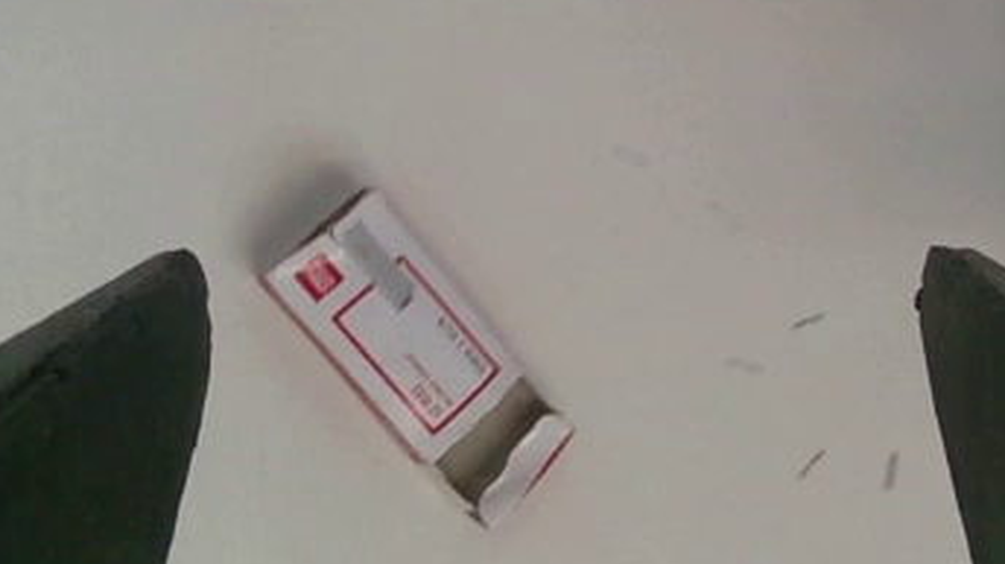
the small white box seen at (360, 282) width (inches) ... 1.5
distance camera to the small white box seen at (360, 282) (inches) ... 13.4
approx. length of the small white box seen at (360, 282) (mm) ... 96
